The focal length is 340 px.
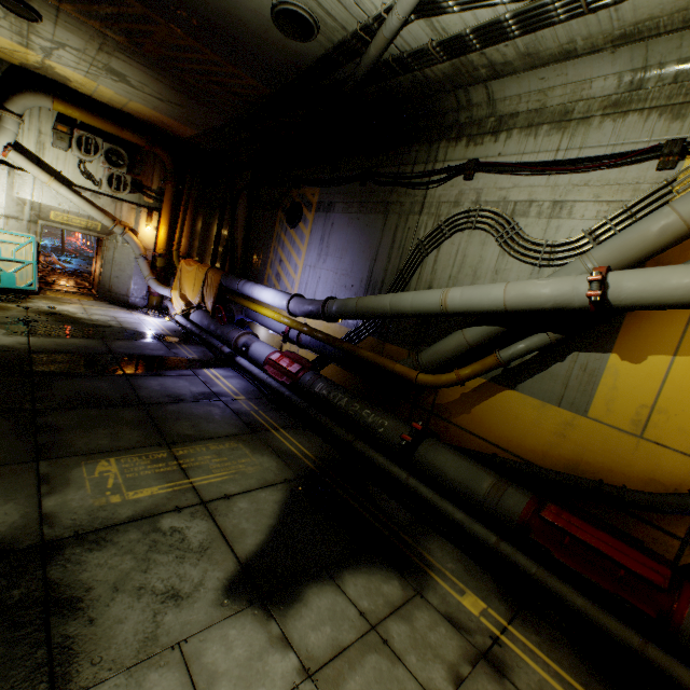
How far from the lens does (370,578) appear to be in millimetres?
3768

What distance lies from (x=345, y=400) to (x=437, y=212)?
14.5ft

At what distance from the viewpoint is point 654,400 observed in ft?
15.4

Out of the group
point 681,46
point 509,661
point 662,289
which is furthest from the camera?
point 681,46

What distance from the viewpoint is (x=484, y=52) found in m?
5.59

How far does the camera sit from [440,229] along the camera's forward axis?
716 centimetres

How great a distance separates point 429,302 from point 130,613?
17.5 feet

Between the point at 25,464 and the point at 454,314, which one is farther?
the point at 454,314

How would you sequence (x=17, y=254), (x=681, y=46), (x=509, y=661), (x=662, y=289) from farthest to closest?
(x=17, y=254), (x=681, y=46), (x=662, y=289), (x=509, y=661)

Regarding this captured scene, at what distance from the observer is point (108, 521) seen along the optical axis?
3.65 metres

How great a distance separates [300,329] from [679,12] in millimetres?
7807

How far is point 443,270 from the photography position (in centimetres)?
714

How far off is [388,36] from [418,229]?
3331 mm

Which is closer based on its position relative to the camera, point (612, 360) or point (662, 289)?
point (662, 289)

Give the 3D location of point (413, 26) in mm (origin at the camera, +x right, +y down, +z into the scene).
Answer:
(1078, -5018, 5434)

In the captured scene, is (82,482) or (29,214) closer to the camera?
(82,482)

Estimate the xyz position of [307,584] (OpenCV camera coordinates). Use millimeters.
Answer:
(-377, 2430, 3494)

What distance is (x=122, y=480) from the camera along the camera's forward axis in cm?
430

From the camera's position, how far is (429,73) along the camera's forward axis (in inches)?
254

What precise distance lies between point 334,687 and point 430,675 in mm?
863

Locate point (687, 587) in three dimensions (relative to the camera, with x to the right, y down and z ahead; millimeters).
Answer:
(3665, 2591, 3693)

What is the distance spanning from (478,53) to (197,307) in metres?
11.6

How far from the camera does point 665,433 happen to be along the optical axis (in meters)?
4.60
